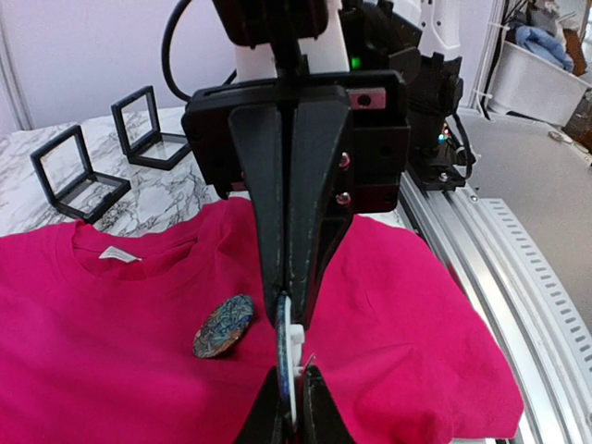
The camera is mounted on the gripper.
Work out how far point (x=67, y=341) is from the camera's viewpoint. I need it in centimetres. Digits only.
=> 16.2
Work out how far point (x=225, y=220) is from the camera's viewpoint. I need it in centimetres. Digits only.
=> 25.6
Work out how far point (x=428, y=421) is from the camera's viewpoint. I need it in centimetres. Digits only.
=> 12.7
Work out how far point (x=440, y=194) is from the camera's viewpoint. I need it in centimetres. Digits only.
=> 35.0
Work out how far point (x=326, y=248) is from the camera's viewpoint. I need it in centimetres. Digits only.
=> 12.8
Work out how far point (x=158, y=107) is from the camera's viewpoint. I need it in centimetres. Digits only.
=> 56.1
